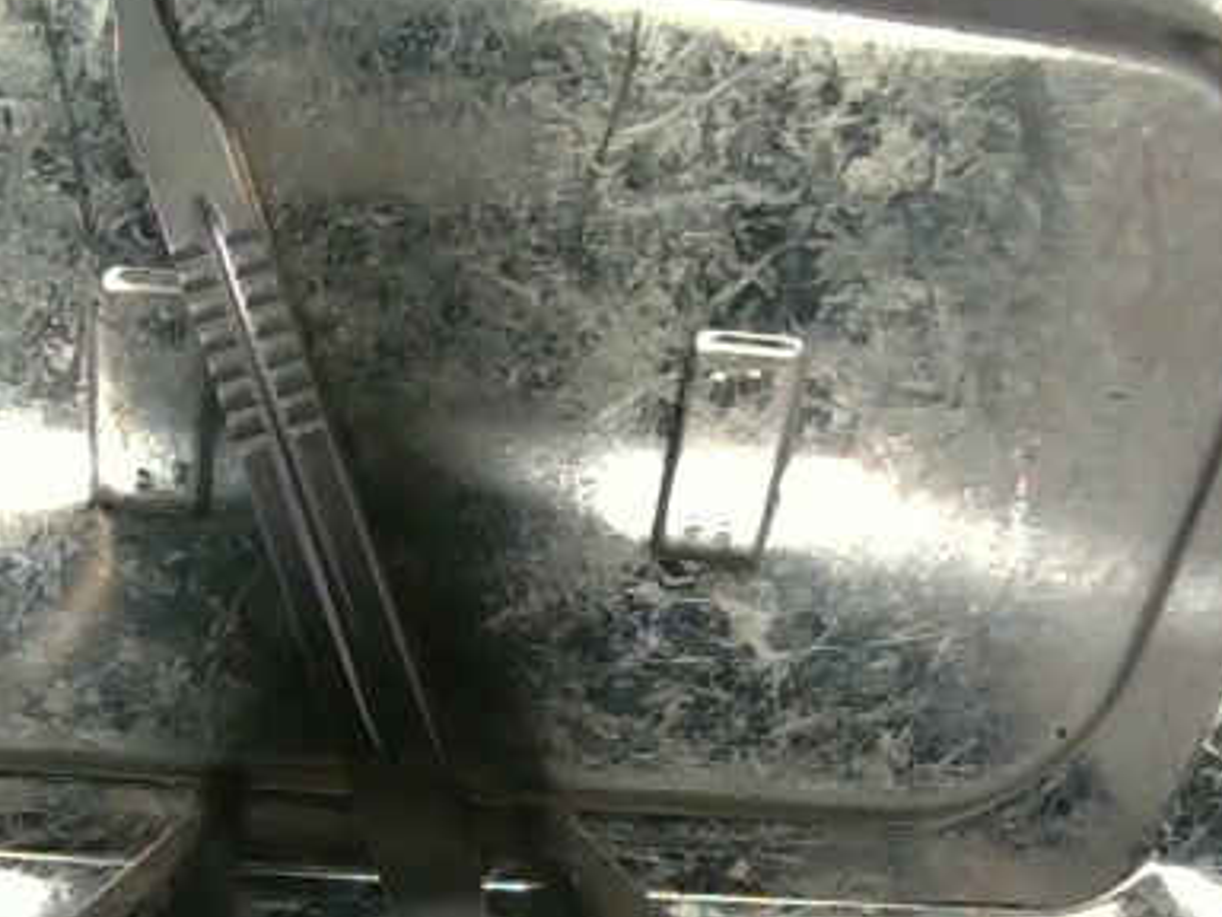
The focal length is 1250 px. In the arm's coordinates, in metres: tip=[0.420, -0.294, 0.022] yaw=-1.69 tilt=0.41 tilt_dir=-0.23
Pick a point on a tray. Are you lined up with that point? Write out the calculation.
Tray: at (940, 485)
Spot straight below the gripper: (382, 826)
Error right in the picture ≈ 0.060 m
Error up in the picture ≈ 0.041 m
Picture right, in the arm's axes = (cos(yaw), sin(yaw)) = (cos(-1.69), sin(-1.69)) = (-0.119, -0.993)
Picture up, in the arm's axes = (-sin(yaw), cos(yaw)) = (0.993, -0.119)
Move = error right · picture right + error up · picture up = 0.060 · (-0.119, -0.993) + 0.041 · (0.993, -0.119) = (0.034, -0.064) m
Goal = tip + move = (0.420, -0.294) + (0.034, -0.064) = (0.454, -0.358) m
Distance to move = √(0.034² + (-0.064)²) = 0.072 m
Lined up (within 0.02 m)? 0.072 ≥ 0.02, so no
